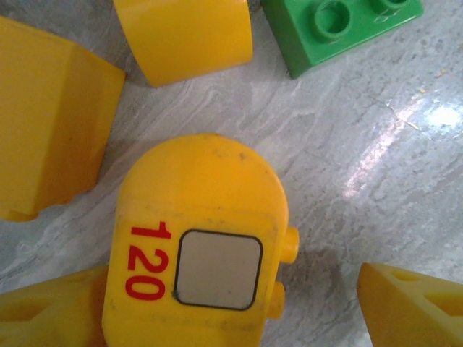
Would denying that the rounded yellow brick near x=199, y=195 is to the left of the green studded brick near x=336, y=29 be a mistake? yes
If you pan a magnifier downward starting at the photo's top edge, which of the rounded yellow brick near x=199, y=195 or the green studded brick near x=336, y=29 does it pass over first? the green studded brick
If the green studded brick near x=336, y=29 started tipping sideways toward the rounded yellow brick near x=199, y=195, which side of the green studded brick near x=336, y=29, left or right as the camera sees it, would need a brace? left
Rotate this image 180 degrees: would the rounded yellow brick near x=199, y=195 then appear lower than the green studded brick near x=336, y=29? no
